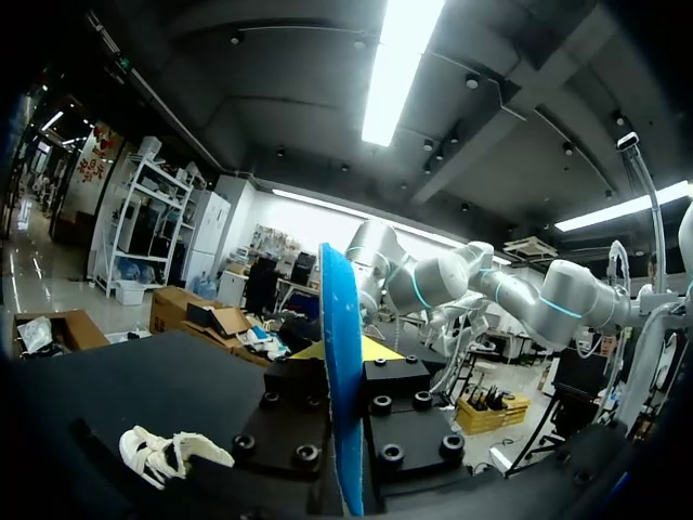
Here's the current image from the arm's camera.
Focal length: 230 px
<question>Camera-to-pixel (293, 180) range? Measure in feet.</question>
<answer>about 14.8ft</answer>
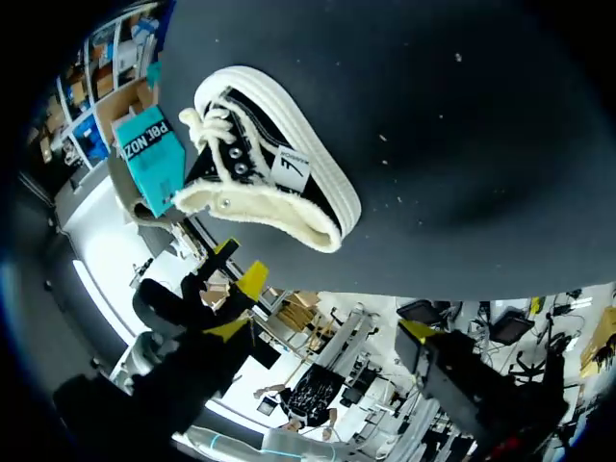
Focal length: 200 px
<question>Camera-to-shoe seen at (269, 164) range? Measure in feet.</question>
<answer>about 0.5ft</answer>
